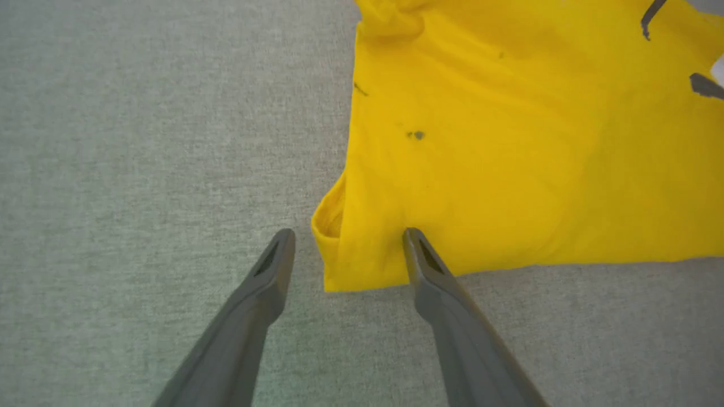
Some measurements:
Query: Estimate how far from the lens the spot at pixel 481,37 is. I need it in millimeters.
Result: about 143 millimeters
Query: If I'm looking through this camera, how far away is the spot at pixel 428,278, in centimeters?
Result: about 7.9 centimeters
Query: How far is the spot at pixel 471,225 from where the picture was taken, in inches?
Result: about 4.4 inches
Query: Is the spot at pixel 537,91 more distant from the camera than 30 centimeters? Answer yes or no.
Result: no
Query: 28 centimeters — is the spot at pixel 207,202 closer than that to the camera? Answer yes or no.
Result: yes
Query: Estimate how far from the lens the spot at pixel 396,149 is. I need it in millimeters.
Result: about 122 millimeters
